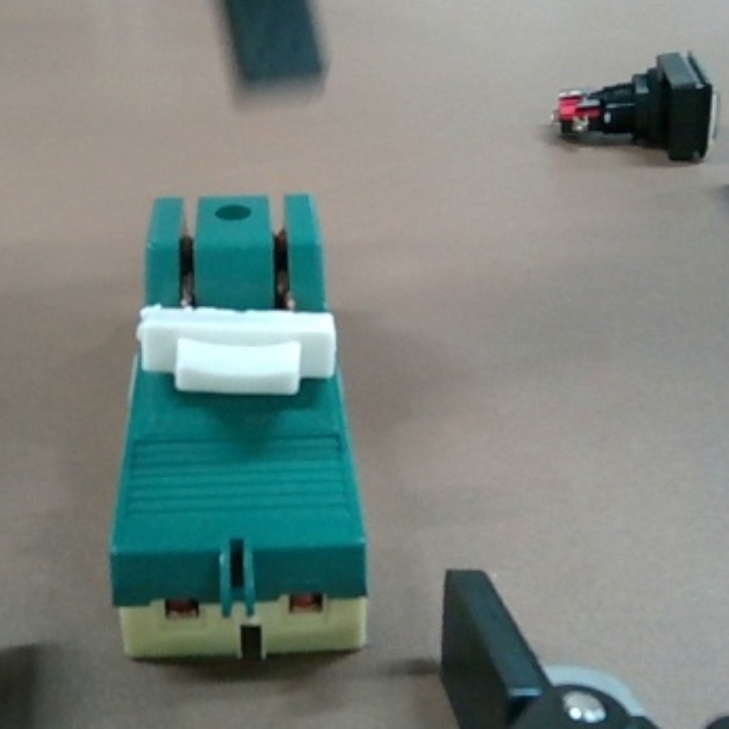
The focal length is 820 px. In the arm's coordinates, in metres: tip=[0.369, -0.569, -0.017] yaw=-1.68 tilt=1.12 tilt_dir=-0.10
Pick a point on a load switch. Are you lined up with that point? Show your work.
Load switch: at (237, 474)
Going straight down, the gripper lands at: (212, 620)
Gap right in the picture: about 0.007 m
Gap up in the picture: about 0.003 m
Picture right, in the arm's axes = (cos(yaw), sin(yaw)) = (cos(-1.68), sin(-1.68)) = (-0.109, -0.994)
Picture up, in the arm's axes = (-sin(yaw), cos(yaw)) = (0.994, -0.109)
Move = gap right * picture right + gap up * picture up = 0.007 * (-0.109, -0.994) + 0.003 * (0.994, -0.109) = (0.002, -0.007) m
Target = tip + move = (0.369, -0.569) + (0.002, -0.007) = (0.371, -0.576) m
Length of the move = sqrt(0.002^2 + (-0.007)^2) = 0.007 m
Lined up (within 0.02 m)? 0.007 < 0.02, so yes
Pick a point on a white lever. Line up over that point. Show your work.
White lever: at (233, 349)
Going straight down, the gripper lands at: (212, 620)
Gap right in the picture: about 0.005 m
Gap up in the picture: about 0.024 m
Picture right, in the arm's axes = (cos(yaw), sin(yaw)) = (cos(-1.68), sin(-1.68)) = (-0.109, -0.994)
Picture up, in the arm's axes = (-sin(yaw), cos(yaw)) = (0.994, -0.109)
Move = gap right * picture right + gap up * picture up = 0.005 * (-0.109, -0.994) + 0.024 * (0.994, -0.109) = (0.023, -0.008) m
Target = tip + move = (0.369, -0.569) + (0.023, -0.008) = (0.392, -0.577) m
Length of the move = sqrt(0.023^2 + (-0.008)^2) = 0.024 m
Lined up before the move (within 0.02 m)? 0.024 >= 0.02, so no
